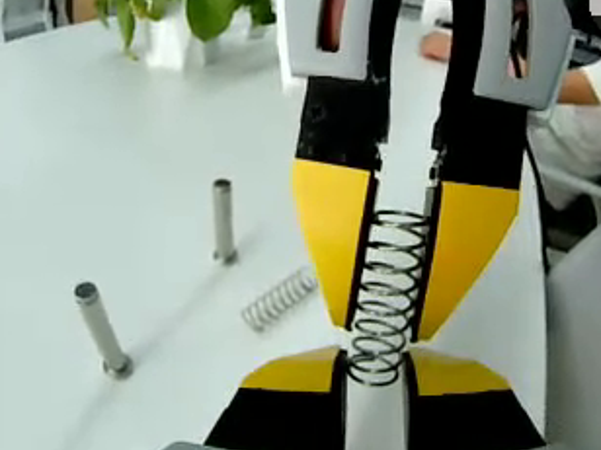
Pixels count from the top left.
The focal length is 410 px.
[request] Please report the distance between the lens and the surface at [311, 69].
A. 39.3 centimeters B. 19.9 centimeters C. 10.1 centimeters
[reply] C
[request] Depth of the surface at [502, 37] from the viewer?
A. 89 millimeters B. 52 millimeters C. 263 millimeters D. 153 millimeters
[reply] A
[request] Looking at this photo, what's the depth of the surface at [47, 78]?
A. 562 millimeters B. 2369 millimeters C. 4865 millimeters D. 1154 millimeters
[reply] A
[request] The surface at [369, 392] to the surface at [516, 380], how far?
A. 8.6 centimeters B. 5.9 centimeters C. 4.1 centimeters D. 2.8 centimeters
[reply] A
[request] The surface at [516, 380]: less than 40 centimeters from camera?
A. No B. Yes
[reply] B
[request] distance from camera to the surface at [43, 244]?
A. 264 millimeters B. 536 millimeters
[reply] A
